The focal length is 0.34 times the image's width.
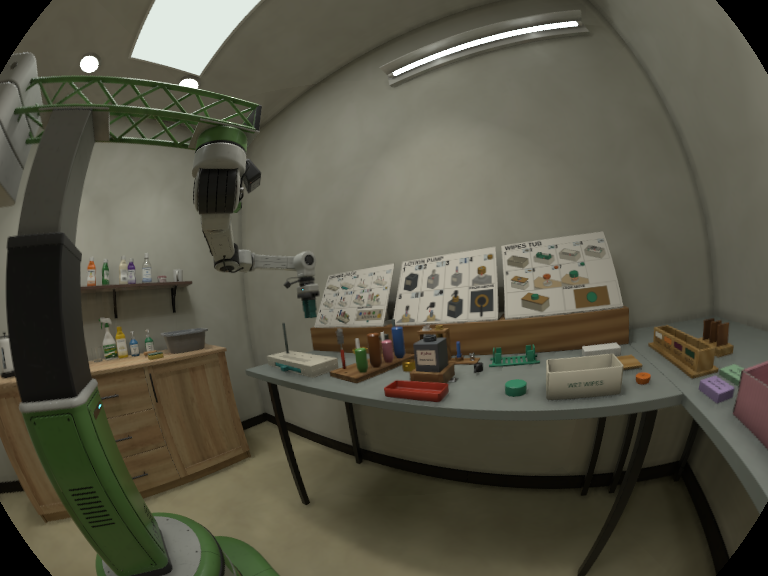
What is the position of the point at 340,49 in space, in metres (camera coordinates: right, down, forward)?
(-0.291, -1.598, 1.248)

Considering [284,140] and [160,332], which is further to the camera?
[284,140]

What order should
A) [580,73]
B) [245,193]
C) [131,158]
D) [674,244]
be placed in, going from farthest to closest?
[245,193] > [131,158] > [580,73] > [674,244]

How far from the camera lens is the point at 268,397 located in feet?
6.63

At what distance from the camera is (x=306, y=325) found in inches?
65.39

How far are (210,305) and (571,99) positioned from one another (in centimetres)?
264.9

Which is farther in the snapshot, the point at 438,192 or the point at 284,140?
the point at 284,140

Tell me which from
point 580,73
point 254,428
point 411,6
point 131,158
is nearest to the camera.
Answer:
point 580,73

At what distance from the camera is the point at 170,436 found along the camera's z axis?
1.01 metres

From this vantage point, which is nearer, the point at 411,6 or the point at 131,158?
the point at 411,6

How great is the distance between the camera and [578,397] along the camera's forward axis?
1.301ft

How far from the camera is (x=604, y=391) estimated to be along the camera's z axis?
0.37 m

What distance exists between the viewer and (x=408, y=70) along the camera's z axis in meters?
1.14

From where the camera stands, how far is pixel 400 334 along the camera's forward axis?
0.92 metres

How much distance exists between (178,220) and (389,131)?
1708mm

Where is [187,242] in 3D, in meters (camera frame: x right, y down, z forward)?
(-1.548, -0.358, 1.666)

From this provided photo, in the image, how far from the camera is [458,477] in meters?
1.12

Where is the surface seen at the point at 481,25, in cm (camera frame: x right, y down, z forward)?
(55.0, -148.1, 89.1)

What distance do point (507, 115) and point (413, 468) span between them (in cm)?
188.0

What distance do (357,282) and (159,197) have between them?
174.9cm

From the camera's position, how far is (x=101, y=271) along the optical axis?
1.05 m

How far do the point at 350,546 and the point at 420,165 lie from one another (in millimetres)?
1774

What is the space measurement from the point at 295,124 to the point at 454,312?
5.906ft
